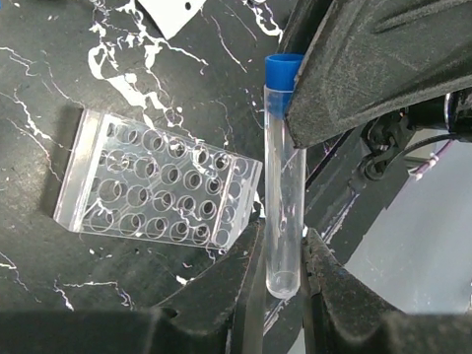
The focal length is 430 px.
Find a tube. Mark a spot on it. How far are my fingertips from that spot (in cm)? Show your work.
Where the fingertips would meet: pixel (282, 229), depth ≈ 14.9 cm
Tube: pixel (283, 185), depth ≈ 13.0 cm
Forward = object depth - fingertip depth = 13.0 - 14.9 = -1.9 cm
Right of the fingertips ≈ 0.1 cm
Down from the fingertips ≈ -1.6 cm
Straight-line distance = sqrt(forward^2 + right^2 + down^2) = sqrt((-1.9)^2 + 0.1^2 + (-1.6)^2) = 2.5 cm
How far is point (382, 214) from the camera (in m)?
0.545
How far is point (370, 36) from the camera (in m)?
0.108
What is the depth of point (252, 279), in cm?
9.5
